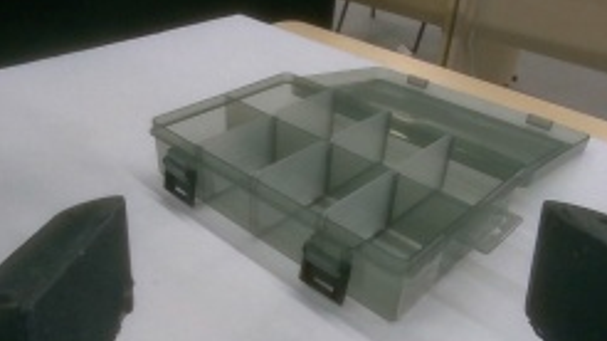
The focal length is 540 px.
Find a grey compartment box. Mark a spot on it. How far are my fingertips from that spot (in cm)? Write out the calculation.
Where the fingertips would meet: at (322, 221), depth ≈ 11.2 cm
Grey compartment box: at (363, 164), depth ≈ 31.5 cm
Ahead = object depth − fingertip depth = 31.5 − 11.2 = 20.3 cm
Right of the fingertips ≈ 4.0 cm
Down from the fingertips ≈ -2.2 cm
Straight-line distance = √(ahead² + right² + down²) = √(20.3² + 4.0² + (-2.2)²) = 20.8 cm
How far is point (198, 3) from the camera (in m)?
1.03
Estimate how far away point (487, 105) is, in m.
0.46
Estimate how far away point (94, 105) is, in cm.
45.8
